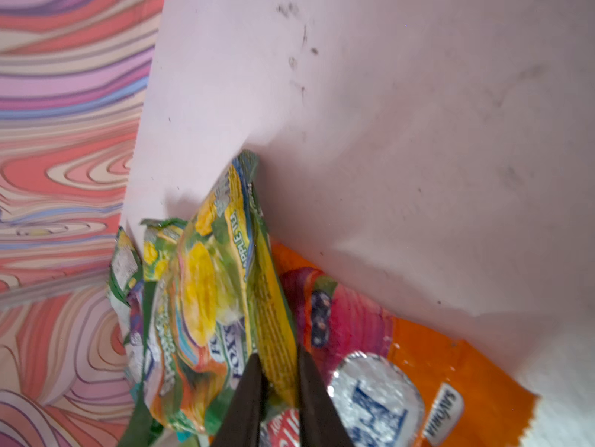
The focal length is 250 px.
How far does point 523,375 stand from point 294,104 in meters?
0.14

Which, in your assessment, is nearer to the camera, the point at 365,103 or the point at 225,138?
the point at 365,103

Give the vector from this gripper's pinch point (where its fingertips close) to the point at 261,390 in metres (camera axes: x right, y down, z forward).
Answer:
(-0.005, 0.001, -0.013)

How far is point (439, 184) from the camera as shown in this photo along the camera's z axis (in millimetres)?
98

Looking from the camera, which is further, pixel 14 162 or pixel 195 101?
pixel 14 162

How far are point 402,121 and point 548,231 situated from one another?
0.185 ft

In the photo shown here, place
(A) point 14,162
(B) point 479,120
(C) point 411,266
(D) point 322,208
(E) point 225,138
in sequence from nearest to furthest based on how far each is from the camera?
(B) point 479,120, (C) point 411,266, (D) point 322,208, (E) point 225,138, (A) point 14,162

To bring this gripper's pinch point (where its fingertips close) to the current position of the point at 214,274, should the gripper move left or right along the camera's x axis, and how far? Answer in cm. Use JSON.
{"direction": "left", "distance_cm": 3.7}

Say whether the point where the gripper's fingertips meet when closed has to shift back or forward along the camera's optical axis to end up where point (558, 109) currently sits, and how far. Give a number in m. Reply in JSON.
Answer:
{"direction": "back", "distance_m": 0.019}

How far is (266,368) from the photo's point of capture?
0.09 metres

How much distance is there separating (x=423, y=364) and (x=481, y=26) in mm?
109

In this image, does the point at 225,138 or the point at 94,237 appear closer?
the point at 225,138

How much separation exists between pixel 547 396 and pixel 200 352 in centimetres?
14.8

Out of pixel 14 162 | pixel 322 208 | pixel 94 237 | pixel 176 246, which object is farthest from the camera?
pixel 94 237

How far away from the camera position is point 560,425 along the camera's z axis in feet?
0.28

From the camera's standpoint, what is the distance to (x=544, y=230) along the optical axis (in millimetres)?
81

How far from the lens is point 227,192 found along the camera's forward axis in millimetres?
127

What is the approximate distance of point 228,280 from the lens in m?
0.12

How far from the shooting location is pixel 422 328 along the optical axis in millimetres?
103

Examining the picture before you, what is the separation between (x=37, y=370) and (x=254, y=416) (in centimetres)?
85.5

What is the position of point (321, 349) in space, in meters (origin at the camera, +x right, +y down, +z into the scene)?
(0.010, 0.053, 0.113)

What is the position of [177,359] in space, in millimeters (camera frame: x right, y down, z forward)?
(-82, 86, 164)

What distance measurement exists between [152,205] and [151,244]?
119 millimetres

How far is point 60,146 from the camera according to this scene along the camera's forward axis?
0.34 metres

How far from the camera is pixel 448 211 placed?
0.10 m

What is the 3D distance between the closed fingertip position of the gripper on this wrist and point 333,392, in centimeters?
3.0

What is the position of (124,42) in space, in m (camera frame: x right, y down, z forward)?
(-0.204, -0.198, 0.277)
